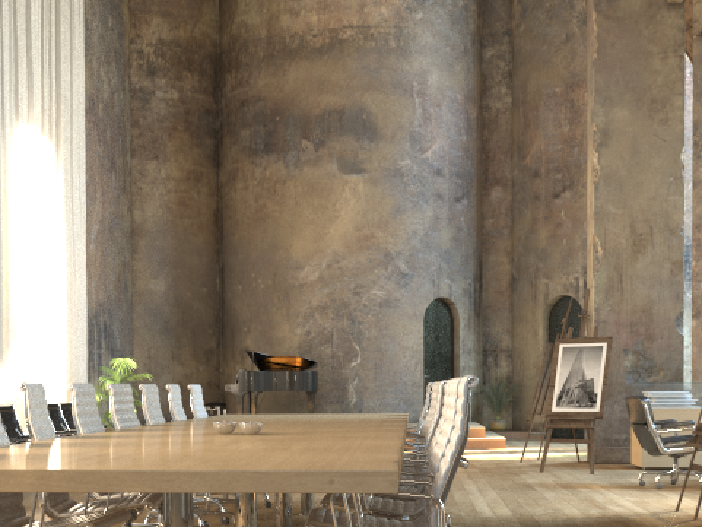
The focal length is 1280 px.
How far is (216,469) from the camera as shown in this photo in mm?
3517

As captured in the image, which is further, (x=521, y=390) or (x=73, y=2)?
(x=521, y=390)

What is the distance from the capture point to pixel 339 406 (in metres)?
23.0

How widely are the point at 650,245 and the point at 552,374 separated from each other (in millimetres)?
2509

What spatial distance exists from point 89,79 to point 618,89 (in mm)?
8602

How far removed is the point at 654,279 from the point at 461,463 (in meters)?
13.1

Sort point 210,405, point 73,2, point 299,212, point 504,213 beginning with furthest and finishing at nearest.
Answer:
point 504,213
point 299,212
point 210,405
point 73,2

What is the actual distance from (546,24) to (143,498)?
19855mm

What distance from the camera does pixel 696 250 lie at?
57.9 feet

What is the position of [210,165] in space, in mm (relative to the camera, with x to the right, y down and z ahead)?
(-2719, -1876, 25112)

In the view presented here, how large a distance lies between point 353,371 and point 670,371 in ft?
25.3

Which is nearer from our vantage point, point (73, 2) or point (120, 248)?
point (73, 2)

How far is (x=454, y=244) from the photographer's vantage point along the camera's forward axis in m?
24.1

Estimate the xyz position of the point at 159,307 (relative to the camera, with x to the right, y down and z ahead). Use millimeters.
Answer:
(-3565, 804, 23863)

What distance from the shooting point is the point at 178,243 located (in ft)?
79.6

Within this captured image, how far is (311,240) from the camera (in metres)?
23.4

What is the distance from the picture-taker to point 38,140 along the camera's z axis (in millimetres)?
17295

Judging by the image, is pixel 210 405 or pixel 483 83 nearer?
pixel 210 405

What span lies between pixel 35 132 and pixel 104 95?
509 centimetres

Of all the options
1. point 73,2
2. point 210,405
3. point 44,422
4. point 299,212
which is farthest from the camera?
point 299,212

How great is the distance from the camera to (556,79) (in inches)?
951

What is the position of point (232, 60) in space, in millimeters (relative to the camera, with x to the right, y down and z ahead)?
(-2259, -3798, 24844)

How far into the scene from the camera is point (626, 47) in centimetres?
1684
